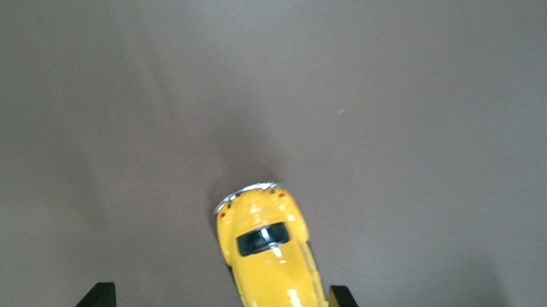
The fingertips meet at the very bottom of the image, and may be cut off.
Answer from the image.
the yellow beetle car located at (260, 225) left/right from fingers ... right by 16 millimetres
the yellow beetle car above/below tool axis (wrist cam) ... up by 27 millimetres
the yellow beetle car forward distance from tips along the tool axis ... 15 millimetres
